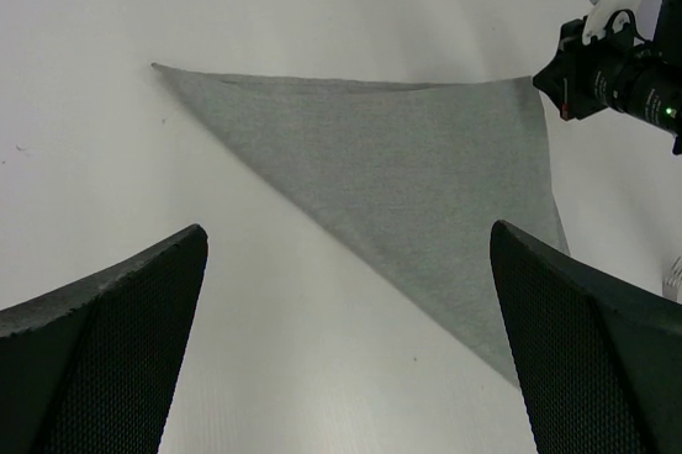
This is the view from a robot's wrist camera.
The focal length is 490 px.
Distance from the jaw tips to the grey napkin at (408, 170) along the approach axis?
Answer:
28.0 centimeters
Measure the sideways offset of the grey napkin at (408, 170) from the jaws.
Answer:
Right 7.4 centimeters
